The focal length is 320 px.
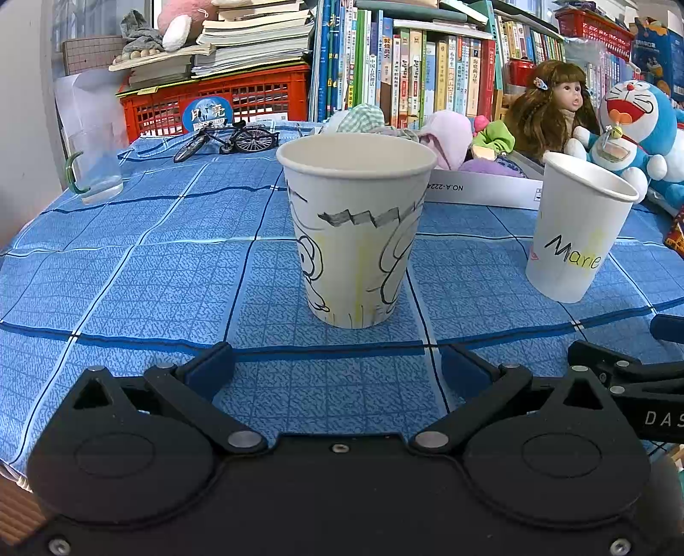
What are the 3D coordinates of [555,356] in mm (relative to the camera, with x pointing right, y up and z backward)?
(124, -50, -148)

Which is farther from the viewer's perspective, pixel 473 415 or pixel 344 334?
pixel 344 334

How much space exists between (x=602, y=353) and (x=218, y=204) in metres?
0.326

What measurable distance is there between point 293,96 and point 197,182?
0.259m

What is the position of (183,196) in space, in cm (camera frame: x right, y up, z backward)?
(-17.4, 8.1, -31.8)

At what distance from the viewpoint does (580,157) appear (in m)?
0.410

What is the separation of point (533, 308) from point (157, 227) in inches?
12.32

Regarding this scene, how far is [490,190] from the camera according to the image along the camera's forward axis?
0.289 metres

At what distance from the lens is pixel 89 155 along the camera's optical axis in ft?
0.982

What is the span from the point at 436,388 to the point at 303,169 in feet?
0.372

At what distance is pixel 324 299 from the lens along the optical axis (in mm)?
163

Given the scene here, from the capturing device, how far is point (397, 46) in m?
0.482

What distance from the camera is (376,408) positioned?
0.430 feet

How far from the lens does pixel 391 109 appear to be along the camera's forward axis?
559mm

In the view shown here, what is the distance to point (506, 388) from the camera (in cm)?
7.6

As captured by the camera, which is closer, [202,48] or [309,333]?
[309,333]

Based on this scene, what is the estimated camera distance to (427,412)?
12.9 cm

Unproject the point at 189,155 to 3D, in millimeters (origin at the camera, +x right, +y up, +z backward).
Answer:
(-233, 177, -434)

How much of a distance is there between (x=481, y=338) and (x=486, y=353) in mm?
11

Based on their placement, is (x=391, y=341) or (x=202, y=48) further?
(x=202, y=48)

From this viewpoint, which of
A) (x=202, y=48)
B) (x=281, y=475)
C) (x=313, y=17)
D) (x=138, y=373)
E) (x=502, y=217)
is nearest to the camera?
(x=281, y=475)

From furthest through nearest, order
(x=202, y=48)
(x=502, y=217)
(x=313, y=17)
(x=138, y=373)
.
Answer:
(x=313, y=17) > (x=202, y=48) > (x=502, y=217) > (x=138, y=373)

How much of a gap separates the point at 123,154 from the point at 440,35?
25.44 inches
